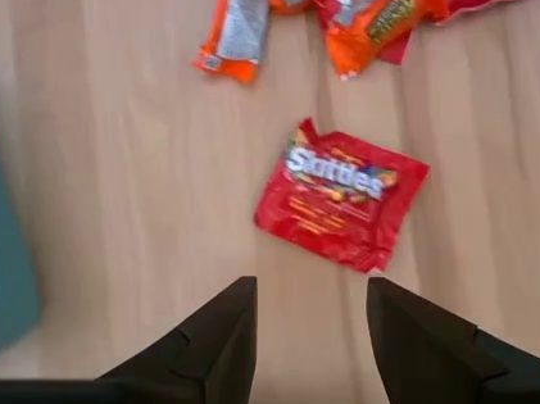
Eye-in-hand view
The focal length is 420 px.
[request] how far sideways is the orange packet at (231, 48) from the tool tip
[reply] Left by 4 cm
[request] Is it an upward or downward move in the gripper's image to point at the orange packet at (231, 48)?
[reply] Up
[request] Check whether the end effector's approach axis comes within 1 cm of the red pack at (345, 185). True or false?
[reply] False
